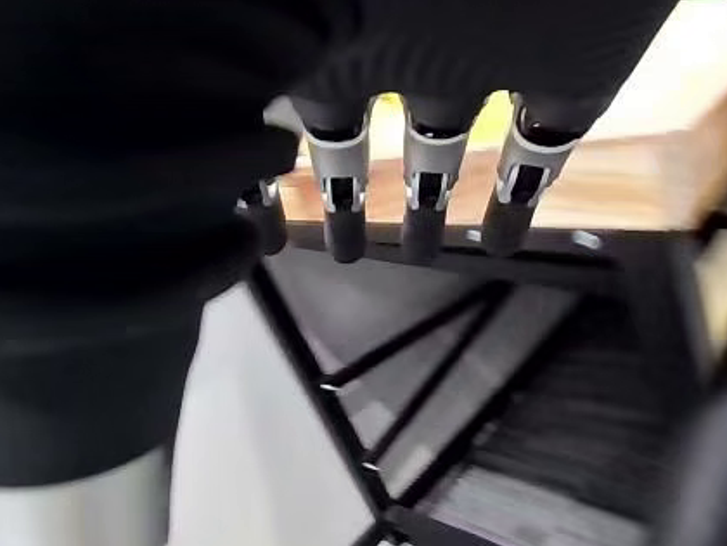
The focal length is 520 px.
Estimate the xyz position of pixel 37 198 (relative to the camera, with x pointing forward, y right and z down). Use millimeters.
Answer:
(47, -30, -7)

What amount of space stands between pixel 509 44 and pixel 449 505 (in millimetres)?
890

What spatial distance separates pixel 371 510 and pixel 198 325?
91.8 centimetres

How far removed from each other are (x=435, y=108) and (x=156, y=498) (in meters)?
0.10

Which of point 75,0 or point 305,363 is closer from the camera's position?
point 75,0

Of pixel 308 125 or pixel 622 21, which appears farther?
pixel 308 125

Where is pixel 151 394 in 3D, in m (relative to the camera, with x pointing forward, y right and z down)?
(0.062, -0.026, 0.015)

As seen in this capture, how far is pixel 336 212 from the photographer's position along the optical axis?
0.18m

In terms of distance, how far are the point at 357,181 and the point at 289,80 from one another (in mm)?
100

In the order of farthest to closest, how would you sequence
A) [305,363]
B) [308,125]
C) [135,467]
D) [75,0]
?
[305,363]
[308,125]
[135,467]
[75,0]

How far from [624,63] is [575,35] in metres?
0.01

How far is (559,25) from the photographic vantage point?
0.254ft

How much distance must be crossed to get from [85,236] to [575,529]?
843 mm

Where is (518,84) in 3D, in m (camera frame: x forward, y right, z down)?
(0.091, 0.025, -0.030)

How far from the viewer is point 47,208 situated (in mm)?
48

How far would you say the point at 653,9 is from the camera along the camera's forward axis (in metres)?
0.08

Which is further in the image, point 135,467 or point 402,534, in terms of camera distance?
point 402,534

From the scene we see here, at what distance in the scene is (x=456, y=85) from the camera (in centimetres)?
8.9

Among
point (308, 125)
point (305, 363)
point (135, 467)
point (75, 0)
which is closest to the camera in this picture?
point (75, 0)

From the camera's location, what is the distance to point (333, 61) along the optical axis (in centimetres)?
7.9

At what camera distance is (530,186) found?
0.498 ft

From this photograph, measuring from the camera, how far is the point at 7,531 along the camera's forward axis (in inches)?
2.27

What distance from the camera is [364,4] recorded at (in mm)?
66
